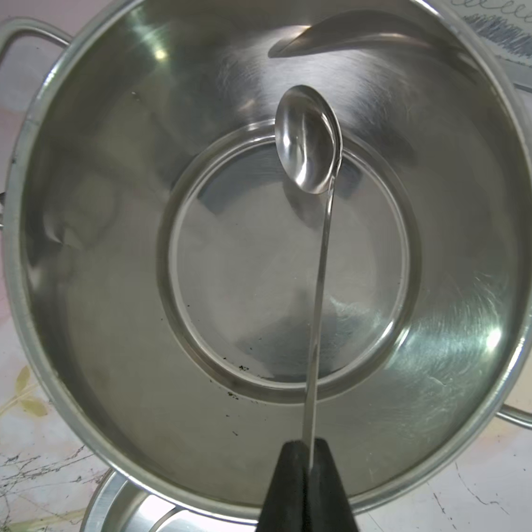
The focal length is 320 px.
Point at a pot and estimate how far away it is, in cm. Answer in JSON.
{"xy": [162, 236], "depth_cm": 31.0}
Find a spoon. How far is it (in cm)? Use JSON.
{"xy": [307, 128], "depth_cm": 22.5}
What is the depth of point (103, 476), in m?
0.309
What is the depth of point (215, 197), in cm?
32.2
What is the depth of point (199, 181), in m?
0.319
